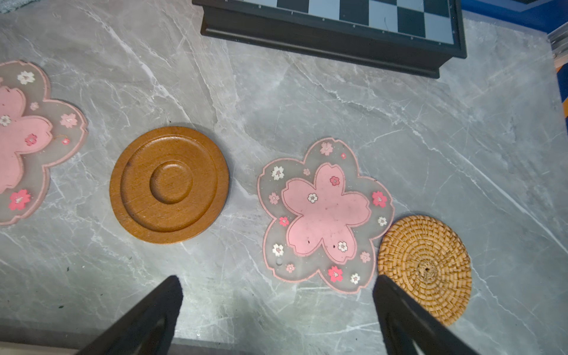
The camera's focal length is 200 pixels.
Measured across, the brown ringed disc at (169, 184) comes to 11 centimetres.
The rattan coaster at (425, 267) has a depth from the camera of 21 centimetres.
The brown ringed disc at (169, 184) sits 20 centimetres from the camera.
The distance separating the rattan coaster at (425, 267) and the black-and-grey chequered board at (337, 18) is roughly 27 centimetres.
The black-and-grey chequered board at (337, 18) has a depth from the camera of 22 centimetres.
